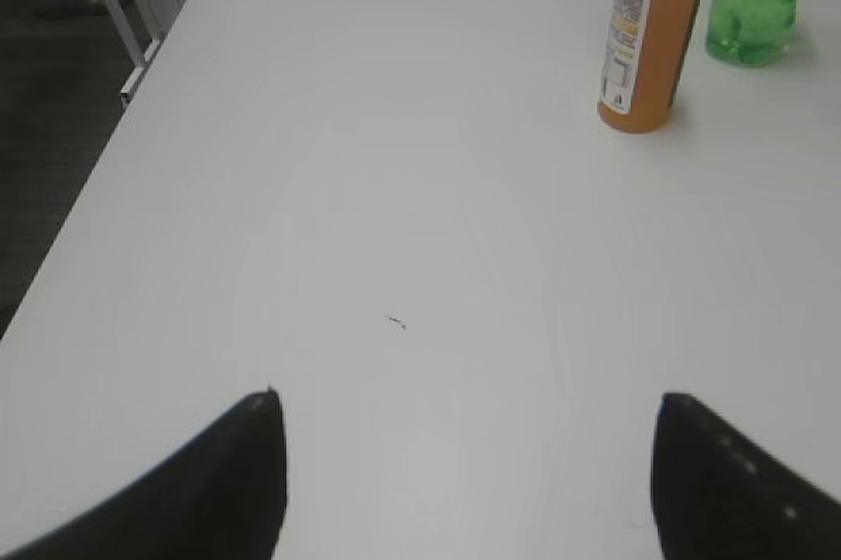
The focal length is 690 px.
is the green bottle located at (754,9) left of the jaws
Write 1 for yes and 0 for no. 0
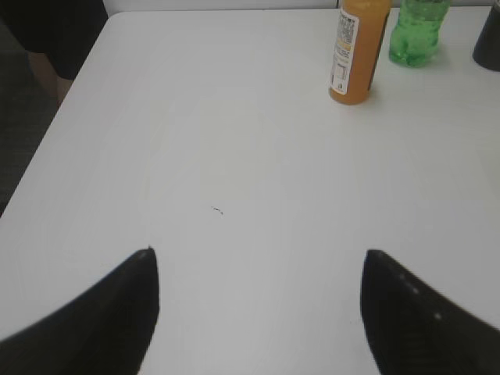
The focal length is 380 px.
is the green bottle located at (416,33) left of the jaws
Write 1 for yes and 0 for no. 0
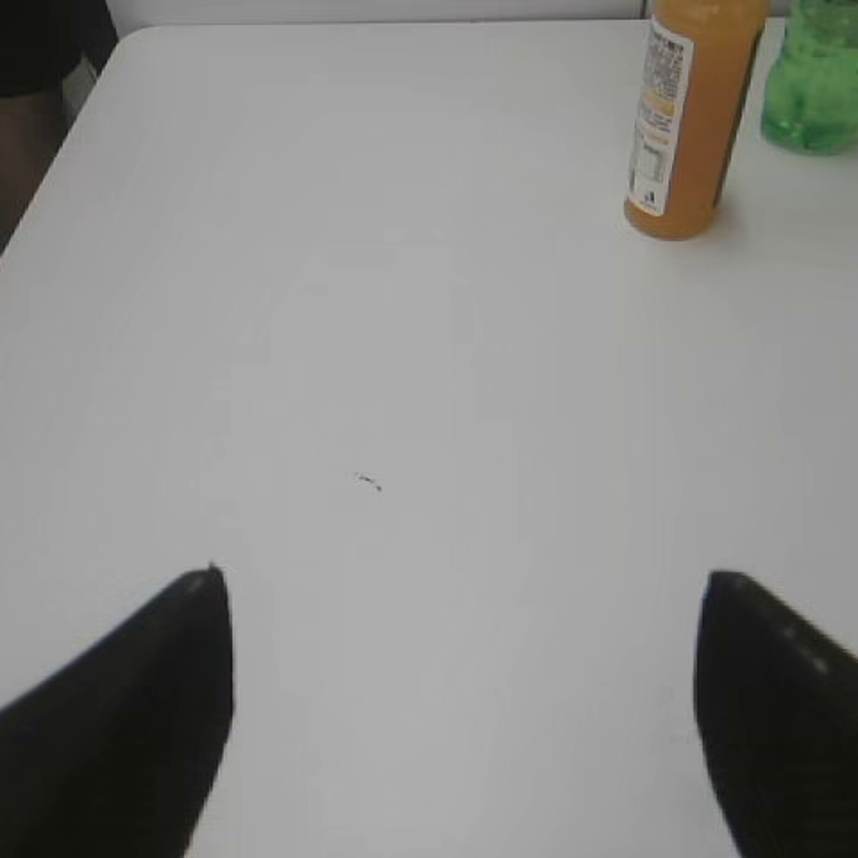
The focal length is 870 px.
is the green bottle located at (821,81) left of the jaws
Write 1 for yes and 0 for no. 0
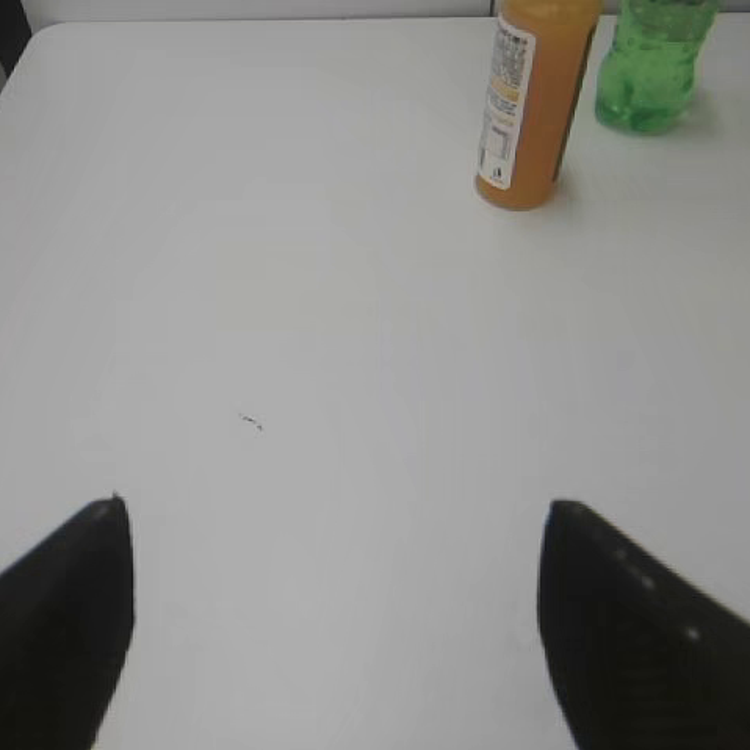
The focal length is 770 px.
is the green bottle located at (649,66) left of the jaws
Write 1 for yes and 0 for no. 0
